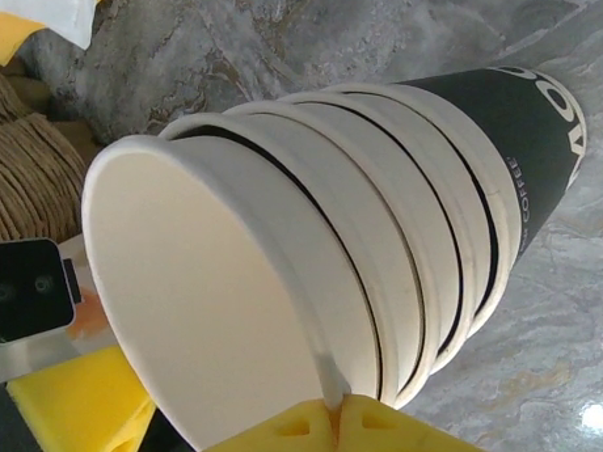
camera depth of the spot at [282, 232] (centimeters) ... 9
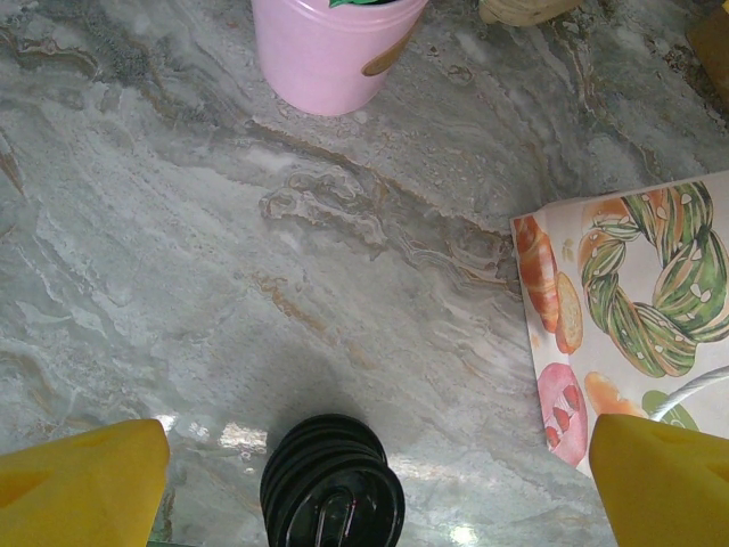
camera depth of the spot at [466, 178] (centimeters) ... 38
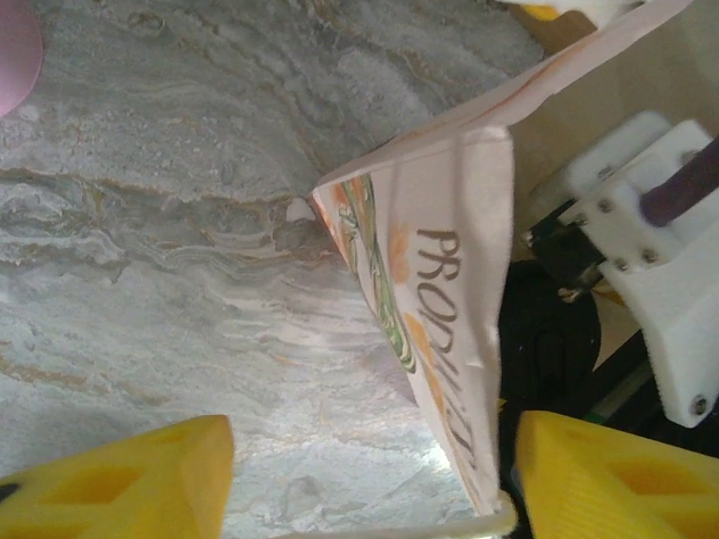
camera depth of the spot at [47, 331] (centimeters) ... 29
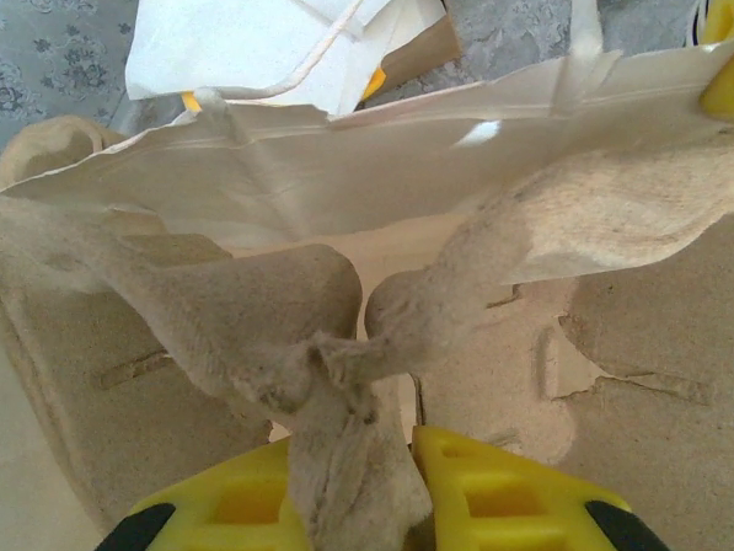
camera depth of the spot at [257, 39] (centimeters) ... 40
